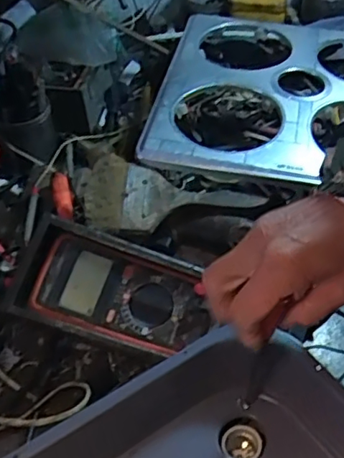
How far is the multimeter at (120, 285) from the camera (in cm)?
57.0
